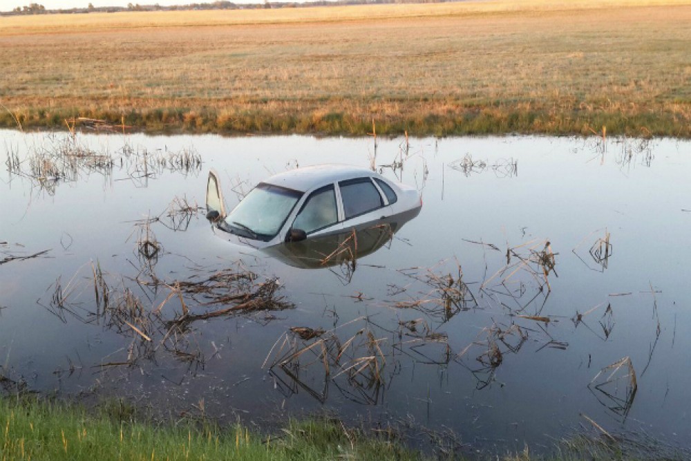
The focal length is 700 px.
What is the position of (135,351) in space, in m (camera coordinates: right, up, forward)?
(-2.62, -1.51, 8.76)

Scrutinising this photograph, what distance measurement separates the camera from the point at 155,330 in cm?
931

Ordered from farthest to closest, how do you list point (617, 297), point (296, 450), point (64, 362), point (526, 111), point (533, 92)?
point (533, 92), point (526, 111), point (617, 297), point (64, 362), point (296, 450)

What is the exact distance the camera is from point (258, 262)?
36.0 ft

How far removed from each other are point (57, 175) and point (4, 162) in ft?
9.06

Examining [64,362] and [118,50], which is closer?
[64,362]

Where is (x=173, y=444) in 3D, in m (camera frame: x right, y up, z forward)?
(-1.36, -1.69, 5.56)

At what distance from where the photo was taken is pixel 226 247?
11.6m

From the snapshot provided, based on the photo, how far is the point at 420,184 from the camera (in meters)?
17.3

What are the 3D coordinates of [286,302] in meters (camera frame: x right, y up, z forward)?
(-0.85, -1.03, 10.06)

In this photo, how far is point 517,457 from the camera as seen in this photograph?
6.37m

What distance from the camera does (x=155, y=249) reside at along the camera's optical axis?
479 inches

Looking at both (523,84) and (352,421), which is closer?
(352,421)

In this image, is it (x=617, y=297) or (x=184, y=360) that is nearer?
(x=184, y=360)

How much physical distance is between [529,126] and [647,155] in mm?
5147

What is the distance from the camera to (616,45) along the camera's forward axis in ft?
189

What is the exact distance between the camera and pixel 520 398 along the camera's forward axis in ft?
25.6

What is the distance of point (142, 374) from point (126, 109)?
2162 cm

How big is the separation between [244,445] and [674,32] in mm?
70387

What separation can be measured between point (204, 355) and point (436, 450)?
326cm

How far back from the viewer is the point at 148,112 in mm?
27109

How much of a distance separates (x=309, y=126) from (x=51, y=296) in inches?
612

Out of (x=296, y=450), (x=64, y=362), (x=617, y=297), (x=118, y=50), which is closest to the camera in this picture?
(x=296, y=450)
